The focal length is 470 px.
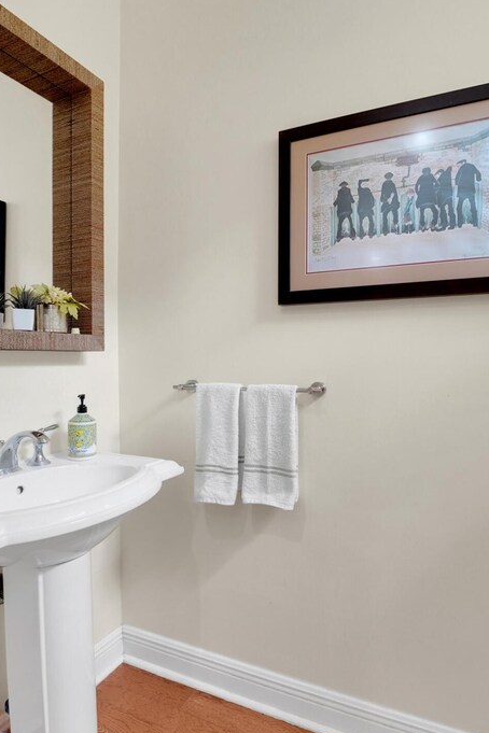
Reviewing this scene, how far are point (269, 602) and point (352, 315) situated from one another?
0.93m

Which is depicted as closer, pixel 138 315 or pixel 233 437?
pixel 233 437

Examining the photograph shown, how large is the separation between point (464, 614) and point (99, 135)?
1.79m

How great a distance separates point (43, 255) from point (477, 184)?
4.13 ft

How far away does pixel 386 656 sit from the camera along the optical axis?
4.30ft

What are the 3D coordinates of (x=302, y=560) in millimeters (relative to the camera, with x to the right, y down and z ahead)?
(179, 589, 1426)

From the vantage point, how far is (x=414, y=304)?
4.07 ft

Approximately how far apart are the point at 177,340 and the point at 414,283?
80 cm

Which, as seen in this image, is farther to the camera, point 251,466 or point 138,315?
point 138,315

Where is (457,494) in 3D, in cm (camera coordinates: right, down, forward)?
(56, 34, 120)

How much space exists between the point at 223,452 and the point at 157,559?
54cm

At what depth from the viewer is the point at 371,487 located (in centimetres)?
131

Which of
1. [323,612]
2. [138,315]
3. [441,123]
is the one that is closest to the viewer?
[441,123]

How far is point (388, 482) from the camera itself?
1290mm

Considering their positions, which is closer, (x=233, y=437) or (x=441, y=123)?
(x=441, y=123)

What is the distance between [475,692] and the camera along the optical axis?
3.92 ft

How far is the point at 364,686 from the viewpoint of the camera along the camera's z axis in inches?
52.8

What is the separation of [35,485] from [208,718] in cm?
92

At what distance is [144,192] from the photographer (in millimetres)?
1672

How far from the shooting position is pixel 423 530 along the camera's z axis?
49.1 inches

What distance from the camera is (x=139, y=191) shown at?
1685 mm

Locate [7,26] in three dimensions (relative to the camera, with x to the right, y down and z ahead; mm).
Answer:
(-616, -891, 1266)

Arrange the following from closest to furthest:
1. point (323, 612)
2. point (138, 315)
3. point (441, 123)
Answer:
point (441, 123)
point (323, 612)
point (138, 315)
